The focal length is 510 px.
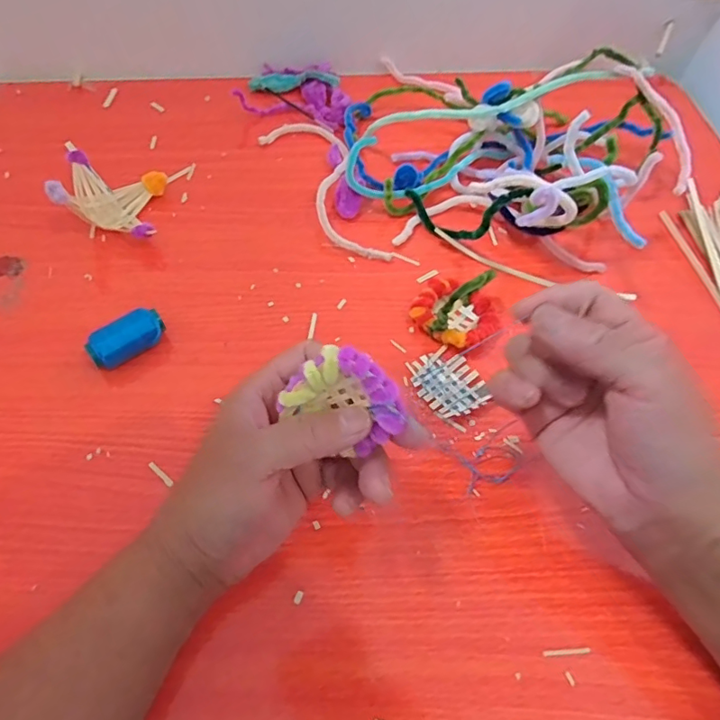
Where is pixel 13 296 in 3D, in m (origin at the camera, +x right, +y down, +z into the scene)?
(-0.271, -0.051, 0.365)

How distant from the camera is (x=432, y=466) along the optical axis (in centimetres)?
33.1

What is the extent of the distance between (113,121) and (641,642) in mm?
596

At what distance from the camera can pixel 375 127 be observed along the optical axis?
46.4cm

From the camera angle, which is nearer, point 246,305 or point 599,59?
point 246,305

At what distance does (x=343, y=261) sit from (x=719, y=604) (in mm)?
309

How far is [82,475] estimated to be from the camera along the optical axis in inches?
11.84

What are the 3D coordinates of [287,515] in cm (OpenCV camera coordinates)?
(-3.9, 8.3, 26.3)

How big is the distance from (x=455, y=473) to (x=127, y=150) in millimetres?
419

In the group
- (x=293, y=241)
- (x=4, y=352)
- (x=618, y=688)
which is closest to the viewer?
(x=618, y=688)

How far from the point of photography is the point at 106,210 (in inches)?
16.38

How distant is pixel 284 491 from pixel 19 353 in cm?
23.4

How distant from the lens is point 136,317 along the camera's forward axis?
1.100 feet

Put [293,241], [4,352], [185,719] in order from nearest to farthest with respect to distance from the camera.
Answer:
[185,719] → [4,352] → [293,241]

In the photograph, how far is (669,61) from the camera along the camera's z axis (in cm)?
64.1

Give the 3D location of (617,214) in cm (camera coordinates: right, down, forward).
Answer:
(17.8, -10.2, 39.0)

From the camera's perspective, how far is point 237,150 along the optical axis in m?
0.481

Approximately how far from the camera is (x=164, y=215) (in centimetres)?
42.4

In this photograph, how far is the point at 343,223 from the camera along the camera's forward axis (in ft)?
1.427

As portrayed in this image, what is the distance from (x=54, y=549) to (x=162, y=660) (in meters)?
0.105

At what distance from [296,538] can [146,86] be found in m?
0.495

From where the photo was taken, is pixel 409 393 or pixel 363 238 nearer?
pixel 409 393

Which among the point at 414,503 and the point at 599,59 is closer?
the point at 414,503
